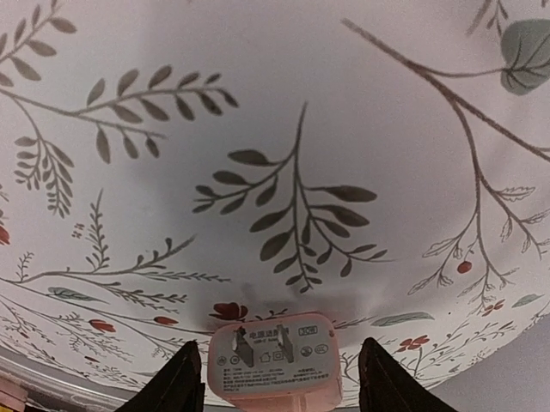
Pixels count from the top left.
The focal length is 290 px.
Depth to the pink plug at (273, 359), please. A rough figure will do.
It's roughly 8 centimeters from the lens.
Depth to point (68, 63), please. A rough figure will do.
It's roughly 4 centimeters from the lens.
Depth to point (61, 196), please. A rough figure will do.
It's roughly 6 centimeters from the lens.
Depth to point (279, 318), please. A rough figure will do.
It's roughly 9 centimeters from the lens.
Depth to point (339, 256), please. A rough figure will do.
It's roughly 7 centimeters from the lens.
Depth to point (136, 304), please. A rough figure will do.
It's roughly 8 centimeters from the lens.
